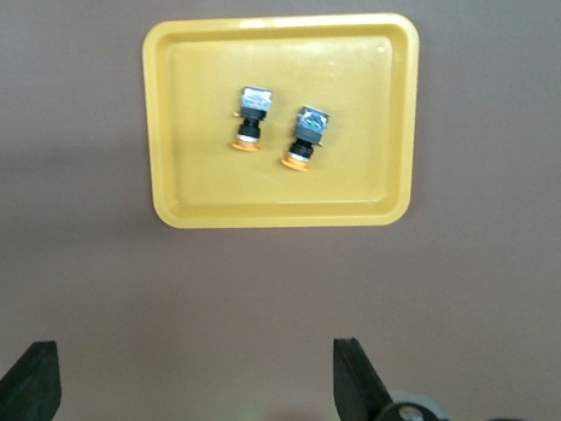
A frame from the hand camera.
The width across the yellow tray works out to 336 mm.
